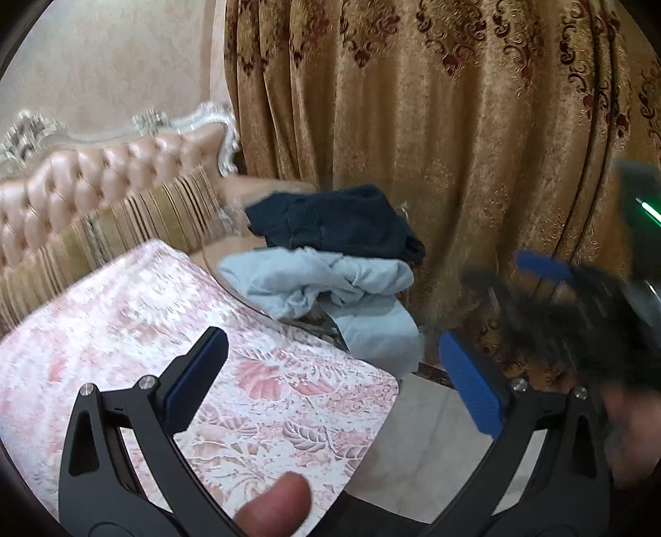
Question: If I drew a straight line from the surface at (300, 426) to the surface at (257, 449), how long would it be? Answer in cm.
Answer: About 5.8 centimeters apart.

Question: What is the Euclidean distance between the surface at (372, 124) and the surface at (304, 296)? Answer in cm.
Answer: Roughly 73.1 centimeters in a straight line.

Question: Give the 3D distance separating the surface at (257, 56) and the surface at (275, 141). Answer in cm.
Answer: Estimated: 40.6 centimeters.

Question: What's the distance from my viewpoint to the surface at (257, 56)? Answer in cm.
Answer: I'd say 76.2 centimeters.

